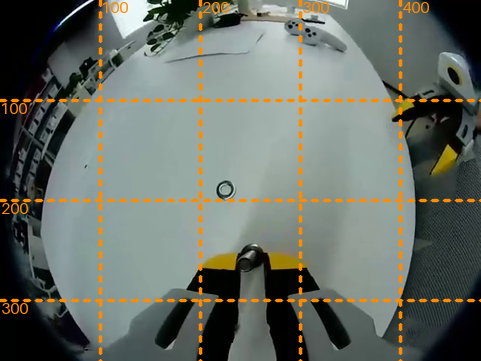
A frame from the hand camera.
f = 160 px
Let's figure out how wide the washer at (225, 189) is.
approximately 1.9 cm
